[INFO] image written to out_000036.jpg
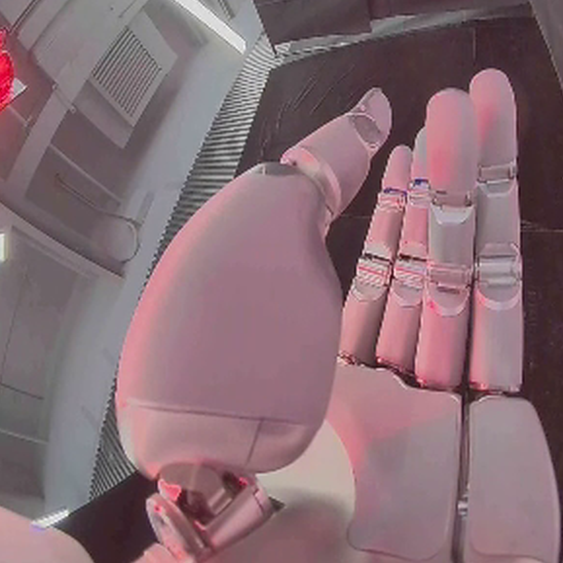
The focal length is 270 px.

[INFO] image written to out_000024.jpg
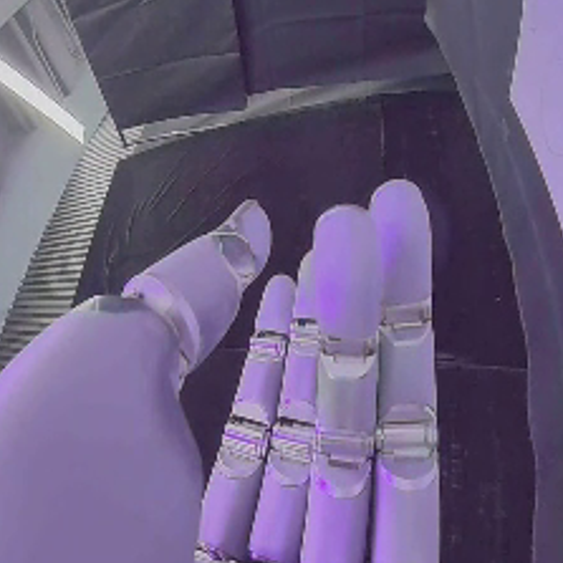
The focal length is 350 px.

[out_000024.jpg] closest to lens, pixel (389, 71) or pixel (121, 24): pixel (121, 24)
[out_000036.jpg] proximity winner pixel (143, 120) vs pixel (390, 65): pixel (390, 65)
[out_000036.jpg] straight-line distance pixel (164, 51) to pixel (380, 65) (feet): 5.1
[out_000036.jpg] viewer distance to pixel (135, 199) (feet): 5.0
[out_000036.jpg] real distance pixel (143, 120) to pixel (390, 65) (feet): 5.4
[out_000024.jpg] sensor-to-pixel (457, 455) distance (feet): 2.1
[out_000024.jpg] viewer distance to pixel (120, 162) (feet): 4.5
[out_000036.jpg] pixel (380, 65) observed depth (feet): 2.9
